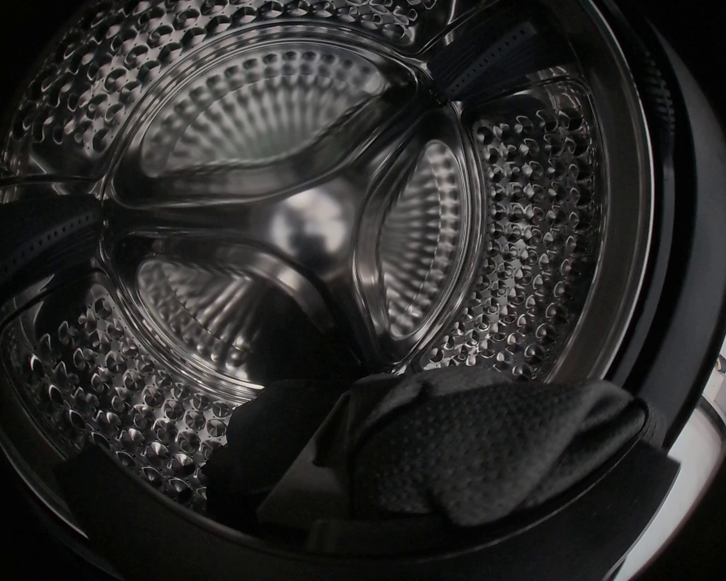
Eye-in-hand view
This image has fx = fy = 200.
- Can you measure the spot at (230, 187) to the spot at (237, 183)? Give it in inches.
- Approximately 0.3 inches.
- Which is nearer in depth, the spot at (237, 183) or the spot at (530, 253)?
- The spot at (237, 183).
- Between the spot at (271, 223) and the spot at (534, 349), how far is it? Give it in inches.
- Approximately 12.7 inches.
